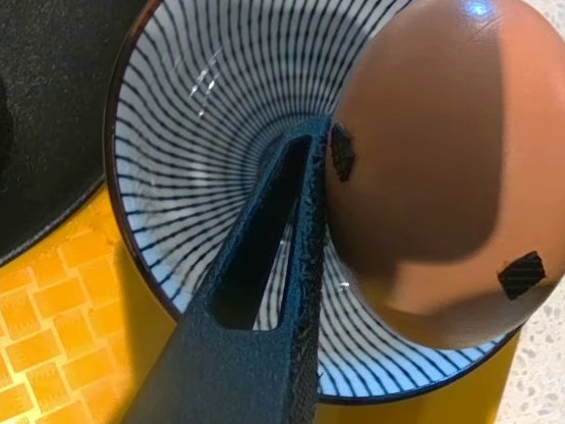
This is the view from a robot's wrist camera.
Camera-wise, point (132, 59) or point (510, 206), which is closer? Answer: point (510, 206)
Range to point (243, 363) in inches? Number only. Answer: 3.1
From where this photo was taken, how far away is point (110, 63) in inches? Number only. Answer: 7.3
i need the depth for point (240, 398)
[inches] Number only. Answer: 2.9
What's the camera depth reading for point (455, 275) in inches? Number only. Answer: 3.6
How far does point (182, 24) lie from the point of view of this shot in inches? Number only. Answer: 6.0
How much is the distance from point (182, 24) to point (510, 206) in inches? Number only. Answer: 3.7
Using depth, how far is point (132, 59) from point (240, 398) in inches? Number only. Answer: 3.5
